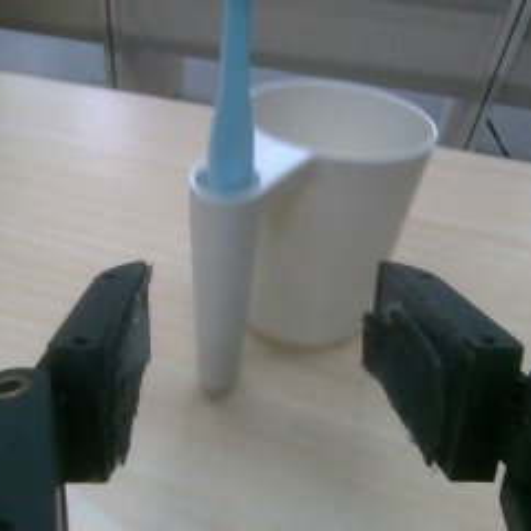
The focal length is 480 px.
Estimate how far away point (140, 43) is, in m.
1.54
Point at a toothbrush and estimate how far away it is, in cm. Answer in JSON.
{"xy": [231, 162], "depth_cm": 13.4}
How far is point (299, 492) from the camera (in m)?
0.17
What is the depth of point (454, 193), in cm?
33.7
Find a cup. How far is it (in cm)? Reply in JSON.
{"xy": [295, 237], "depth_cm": 17.9}
